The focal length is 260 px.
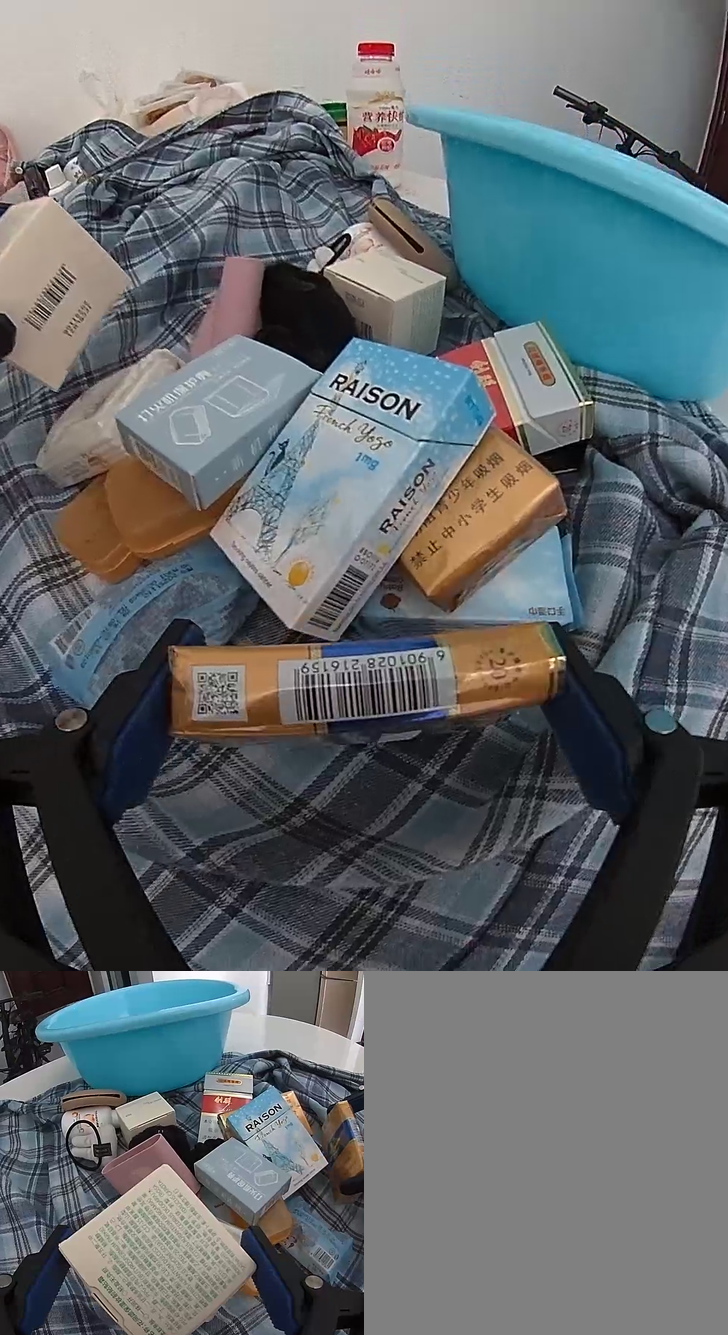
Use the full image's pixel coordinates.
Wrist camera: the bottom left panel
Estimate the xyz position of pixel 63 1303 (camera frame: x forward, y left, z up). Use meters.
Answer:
(0.173, 0.097, -0.127)

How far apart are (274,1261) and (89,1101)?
247 millimetres

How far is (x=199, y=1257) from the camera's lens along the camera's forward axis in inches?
3.59

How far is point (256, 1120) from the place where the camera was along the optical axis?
21.7cm

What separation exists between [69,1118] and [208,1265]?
0.244 metres

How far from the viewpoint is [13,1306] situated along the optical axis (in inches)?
2.21

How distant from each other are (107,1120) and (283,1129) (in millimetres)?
186

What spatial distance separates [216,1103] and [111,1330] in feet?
0.792

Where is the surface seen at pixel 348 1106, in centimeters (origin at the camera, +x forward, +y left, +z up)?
(21.0, -16.3, 4.5)

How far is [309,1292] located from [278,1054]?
0.339 meters

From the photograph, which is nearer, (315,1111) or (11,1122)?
(315,1111)

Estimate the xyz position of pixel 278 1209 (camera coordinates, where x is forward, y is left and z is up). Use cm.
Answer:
(18.9, -7.6, -4.3)

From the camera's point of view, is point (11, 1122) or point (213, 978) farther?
point (213, 978)

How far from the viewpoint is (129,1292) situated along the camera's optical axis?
0.082 m

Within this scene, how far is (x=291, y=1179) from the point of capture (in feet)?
0.676

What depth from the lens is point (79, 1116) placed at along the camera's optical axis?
0.274 metres

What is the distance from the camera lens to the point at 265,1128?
0.215 metres

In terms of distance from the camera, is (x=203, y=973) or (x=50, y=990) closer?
(x=203, y=973)

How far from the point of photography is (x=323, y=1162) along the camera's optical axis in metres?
0.206

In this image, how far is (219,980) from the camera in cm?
35.5

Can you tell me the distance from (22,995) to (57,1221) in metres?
1.342

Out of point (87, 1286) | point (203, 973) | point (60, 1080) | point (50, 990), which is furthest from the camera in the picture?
point (50, 990)

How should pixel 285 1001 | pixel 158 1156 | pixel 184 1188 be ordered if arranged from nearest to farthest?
pixel 184 1188
pixel 158 1156
pixel 285 1001
